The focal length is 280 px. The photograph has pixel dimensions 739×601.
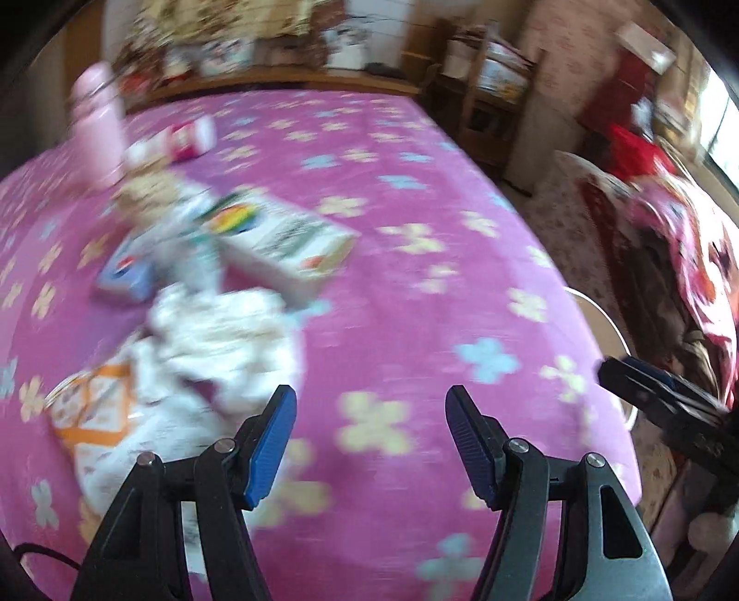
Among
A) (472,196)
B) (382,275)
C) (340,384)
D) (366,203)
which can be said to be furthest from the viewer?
(472,196)

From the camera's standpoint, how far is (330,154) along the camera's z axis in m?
0.300

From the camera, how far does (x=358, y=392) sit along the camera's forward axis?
0.150 metres

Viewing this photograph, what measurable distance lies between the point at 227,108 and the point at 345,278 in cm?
49.3

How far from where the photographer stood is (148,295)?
14.9 cm

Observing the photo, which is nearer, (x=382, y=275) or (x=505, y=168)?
(x=382, y=275)

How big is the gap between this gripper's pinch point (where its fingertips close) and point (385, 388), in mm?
26

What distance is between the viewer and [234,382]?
0.388 feet

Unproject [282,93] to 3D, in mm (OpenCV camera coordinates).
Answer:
(-197, -513, 476)

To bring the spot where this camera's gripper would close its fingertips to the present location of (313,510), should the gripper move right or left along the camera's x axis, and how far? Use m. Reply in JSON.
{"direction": "left", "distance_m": 0.026}

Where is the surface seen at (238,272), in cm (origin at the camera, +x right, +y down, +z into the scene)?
(-8.8, -3.1, 17.6)

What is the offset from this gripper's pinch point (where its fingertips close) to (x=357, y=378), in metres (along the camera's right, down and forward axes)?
(-0.006, -0.001, 0.024)

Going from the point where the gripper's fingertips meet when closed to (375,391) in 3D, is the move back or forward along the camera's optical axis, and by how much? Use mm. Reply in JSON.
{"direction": "forward", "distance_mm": 21}

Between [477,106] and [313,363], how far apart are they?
4.885ft

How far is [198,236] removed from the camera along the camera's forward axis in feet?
0.451

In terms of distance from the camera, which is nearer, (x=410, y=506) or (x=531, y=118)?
(x=410, y=506)

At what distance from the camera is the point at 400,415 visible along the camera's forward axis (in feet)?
0.481

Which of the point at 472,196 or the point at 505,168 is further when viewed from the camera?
the point at 505,168

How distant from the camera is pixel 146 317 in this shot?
0.471ft

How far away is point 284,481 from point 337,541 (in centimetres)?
4.0

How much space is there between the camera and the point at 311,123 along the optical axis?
14.24 inches

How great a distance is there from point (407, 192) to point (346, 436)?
9.62 inches

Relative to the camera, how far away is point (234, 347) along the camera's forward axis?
0.414 ft

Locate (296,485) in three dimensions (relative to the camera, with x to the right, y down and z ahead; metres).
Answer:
(-0.035, 0.080, 0.116)

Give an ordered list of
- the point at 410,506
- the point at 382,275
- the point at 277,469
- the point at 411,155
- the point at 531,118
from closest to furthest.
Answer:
the point at 277,469 → the point at 410,506 → the point at 382,275 → the point at 411,155 → the point at 531,118

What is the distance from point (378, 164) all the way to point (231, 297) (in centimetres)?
25.4

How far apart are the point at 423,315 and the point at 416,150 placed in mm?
302
